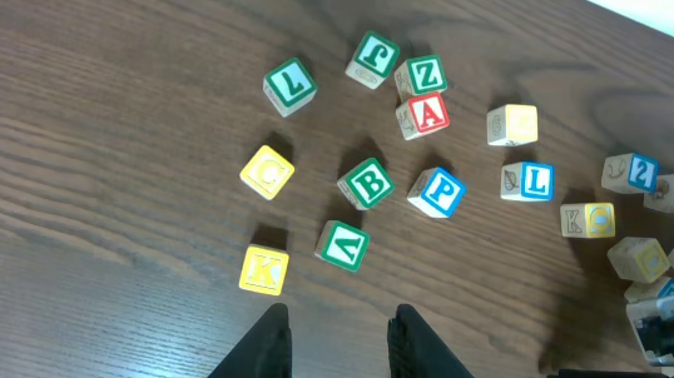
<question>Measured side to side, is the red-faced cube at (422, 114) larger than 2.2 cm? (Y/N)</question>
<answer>Y</answer>
